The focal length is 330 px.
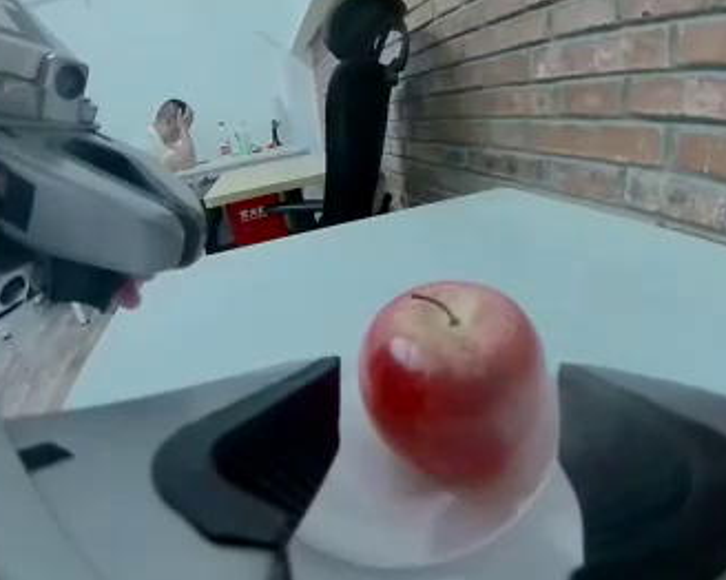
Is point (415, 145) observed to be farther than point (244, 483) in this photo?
Yes

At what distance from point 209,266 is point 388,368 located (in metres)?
0.378

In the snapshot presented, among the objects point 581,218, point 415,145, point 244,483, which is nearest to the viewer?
point 244,483

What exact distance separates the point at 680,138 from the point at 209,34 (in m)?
2.517

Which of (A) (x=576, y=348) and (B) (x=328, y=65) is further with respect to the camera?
(B) (x=328, y=65)

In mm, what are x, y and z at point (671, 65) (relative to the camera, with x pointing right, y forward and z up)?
(317, 200, 226)

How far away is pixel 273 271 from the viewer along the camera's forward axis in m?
0.397

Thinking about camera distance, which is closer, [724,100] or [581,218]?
[724,100]

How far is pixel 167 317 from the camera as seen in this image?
1.143 ft

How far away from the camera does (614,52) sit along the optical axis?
0.257 m

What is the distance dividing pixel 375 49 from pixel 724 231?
0.719 m

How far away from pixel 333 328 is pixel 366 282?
72 millimetres

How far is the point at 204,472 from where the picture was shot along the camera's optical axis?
0.054m

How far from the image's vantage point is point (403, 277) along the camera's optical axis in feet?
1.108

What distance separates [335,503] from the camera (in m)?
0.168

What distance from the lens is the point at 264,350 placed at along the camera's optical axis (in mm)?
281

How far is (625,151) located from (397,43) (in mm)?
696

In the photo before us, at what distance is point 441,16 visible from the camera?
1.823 feet

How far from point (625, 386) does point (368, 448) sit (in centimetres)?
15.0

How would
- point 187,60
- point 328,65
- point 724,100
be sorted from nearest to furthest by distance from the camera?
point 724,100, point 328,65, point 187,60

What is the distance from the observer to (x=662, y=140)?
0.819 feet

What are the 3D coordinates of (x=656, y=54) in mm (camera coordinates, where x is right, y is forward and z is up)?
(310, 210, 246)

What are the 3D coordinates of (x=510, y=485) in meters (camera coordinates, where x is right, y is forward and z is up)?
(0.064, 0.148, -0.098)
